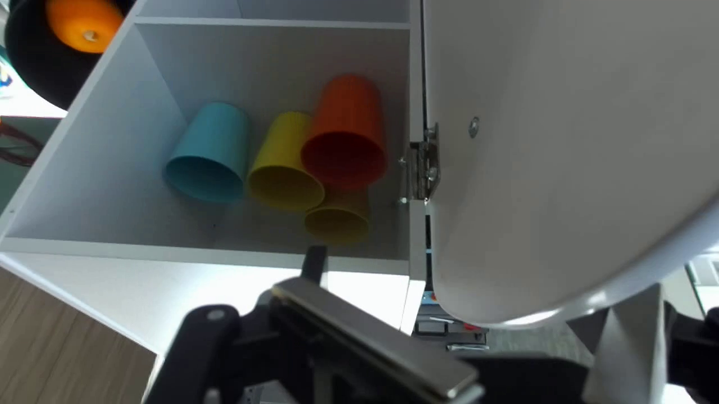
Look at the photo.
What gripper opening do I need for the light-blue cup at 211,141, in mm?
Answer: 66
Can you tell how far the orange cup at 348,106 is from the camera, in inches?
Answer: 14.1
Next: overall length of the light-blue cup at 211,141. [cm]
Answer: 10.3
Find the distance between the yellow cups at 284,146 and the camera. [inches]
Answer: 15.7
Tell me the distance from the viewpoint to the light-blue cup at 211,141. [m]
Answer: 0.394
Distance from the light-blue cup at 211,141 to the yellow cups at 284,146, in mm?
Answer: 69
